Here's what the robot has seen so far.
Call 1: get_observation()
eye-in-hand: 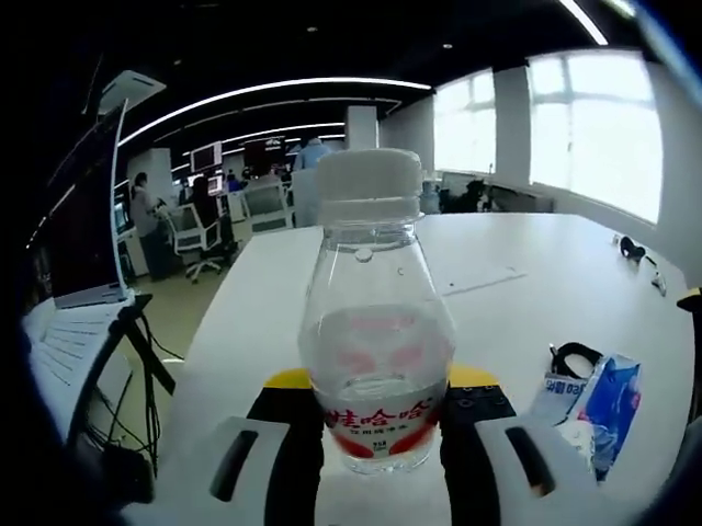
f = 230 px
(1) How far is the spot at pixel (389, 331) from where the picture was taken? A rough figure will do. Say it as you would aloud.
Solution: Sixty-four millimetres
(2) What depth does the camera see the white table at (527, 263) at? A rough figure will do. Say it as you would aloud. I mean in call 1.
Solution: Five hundred forty millimetres
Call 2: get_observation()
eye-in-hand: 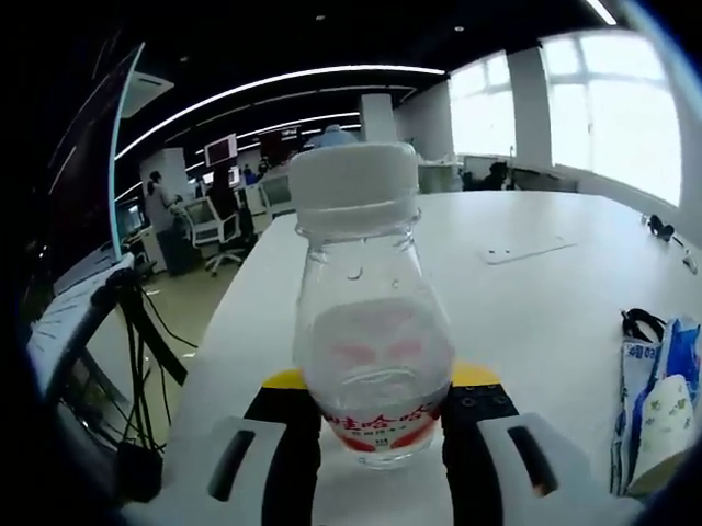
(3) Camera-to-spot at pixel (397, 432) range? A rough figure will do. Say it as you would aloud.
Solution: Seventy millimetres
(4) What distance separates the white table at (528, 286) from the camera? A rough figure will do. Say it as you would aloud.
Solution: Two hundred eighty-three millimetres
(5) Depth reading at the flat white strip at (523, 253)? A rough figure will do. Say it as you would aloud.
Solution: Three hundred seventy-two millimetres
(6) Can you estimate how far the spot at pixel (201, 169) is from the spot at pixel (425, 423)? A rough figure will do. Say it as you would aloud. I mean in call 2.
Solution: Five thousand seven hundred thirteen millimetres
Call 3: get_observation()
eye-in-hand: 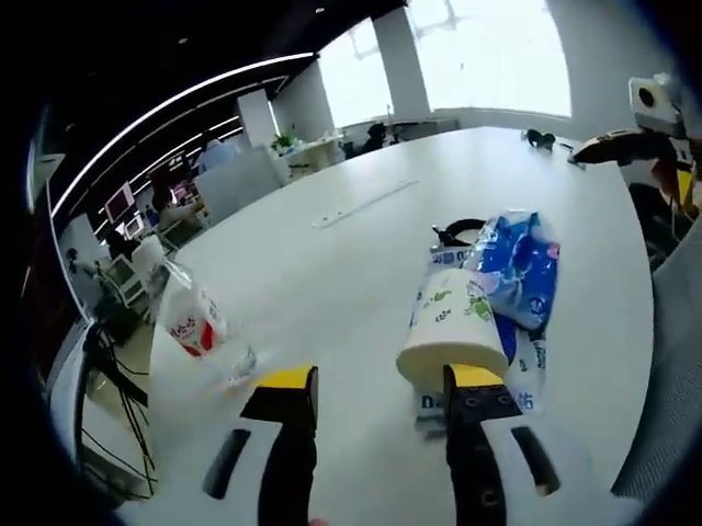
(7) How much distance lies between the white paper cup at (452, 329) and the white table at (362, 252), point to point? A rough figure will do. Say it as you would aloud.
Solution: Two hundred forty-six millimetres
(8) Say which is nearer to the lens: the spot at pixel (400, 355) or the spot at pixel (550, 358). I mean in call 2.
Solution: The spot at pixel (400, 355)
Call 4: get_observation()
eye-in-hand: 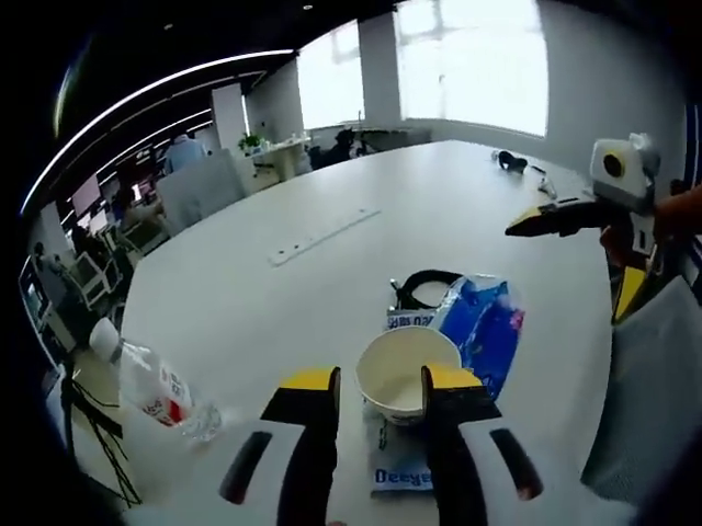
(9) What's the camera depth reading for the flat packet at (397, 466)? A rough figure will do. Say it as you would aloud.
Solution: One hundred forty-nine millimetres
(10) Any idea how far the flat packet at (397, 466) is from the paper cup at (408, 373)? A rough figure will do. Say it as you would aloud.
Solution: Ninety-two millimetres
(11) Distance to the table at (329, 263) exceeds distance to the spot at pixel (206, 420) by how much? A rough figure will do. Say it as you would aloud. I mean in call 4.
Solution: Two hundred thirty-one millimetres
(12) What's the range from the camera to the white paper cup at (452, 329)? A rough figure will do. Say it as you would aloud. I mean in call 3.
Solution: One hundred twenty-eight millimetres
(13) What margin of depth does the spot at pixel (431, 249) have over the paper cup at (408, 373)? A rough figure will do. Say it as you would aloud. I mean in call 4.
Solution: Two hundred forty millimetres
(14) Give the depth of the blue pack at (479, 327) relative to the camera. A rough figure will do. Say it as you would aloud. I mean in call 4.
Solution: Two hundred twenty-two millimetres
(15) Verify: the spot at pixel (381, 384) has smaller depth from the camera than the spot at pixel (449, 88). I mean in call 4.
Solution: Yes
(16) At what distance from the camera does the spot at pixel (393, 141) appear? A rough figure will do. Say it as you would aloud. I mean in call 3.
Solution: Two thousand seven hundred seven millimetres
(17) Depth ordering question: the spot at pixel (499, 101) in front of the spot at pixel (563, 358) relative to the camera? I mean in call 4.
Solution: No
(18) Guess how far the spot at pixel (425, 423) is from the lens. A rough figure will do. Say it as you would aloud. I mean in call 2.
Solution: Seventy-four millimetres
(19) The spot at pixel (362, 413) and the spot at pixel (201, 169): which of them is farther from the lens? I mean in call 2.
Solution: The spot at pixel (201, 169)
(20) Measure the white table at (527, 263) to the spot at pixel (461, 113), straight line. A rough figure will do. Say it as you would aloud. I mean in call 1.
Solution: Three thousand seven hundred twenty-four millimetres
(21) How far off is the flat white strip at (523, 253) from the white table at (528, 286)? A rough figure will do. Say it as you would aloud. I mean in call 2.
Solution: One hundred nineteen millimetres
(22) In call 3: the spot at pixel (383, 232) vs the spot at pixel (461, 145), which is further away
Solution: The spot at pixel (461, 145)
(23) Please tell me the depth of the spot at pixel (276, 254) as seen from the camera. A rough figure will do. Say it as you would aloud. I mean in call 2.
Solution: Four hundred seventy-four millimetres
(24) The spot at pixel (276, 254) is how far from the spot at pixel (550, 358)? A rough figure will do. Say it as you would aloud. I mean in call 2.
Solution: Five hundred seven millimetres
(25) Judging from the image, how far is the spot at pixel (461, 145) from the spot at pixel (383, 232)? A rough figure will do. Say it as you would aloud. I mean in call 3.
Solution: Eight hundred ten millimetres
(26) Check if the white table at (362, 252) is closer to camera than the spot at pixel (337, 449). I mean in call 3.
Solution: No
